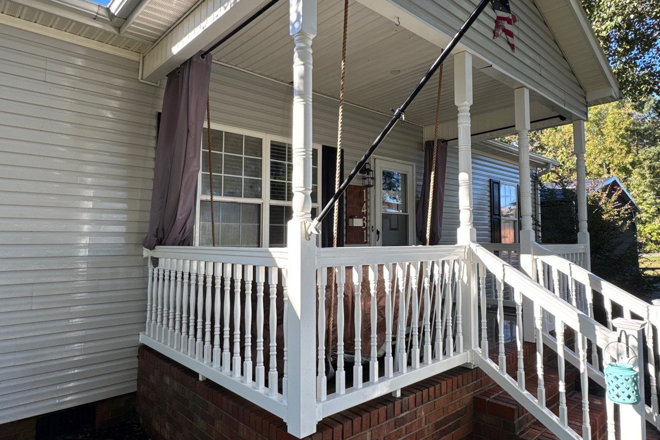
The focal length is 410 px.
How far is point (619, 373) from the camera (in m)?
2.330
